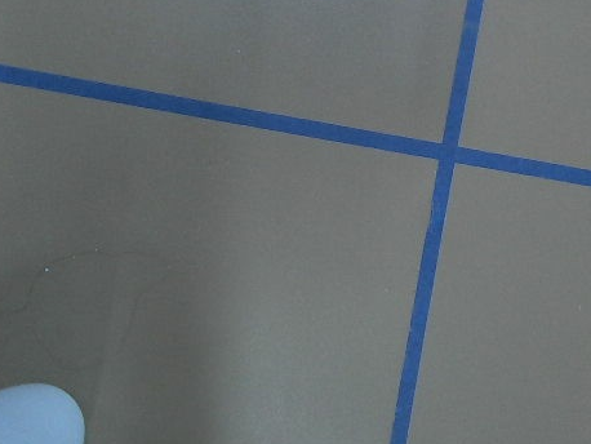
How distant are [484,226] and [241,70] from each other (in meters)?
0.175

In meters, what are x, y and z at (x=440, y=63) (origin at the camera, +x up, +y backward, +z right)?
(0.096, -0.355, 0.088)

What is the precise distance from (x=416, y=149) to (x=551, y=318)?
0.135 m

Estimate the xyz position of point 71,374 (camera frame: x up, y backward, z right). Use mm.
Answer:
(-89, -356, -131)

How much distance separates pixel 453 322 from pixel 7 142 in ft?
0.934

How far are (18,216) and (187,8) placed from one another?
6.13 inches

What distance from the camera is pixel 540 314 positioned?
36.7 centimetres

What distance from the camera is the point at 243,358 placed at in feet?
1.183

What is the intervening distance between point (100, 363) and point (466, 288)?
0.734ft

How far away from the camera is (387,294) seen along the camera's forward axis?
0.362m

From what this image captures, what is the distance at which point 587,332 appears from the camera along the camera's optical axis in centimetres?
37.0

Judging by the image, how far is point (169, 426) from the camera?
36.1cm

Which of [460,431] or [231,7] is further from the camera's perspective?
[460,431]

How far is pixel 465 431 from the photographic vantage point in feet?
1.213

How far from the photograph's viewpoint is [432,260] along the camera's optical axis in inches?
14.27

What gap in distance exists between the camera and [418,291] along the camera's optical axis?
0.363 meters

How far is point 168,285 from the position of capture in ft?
1.167

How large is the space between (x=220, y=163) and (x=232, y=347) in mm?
110

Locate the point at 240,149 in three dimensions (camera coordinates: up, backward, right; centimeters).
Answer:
(4.3, -35.3, -3.2)
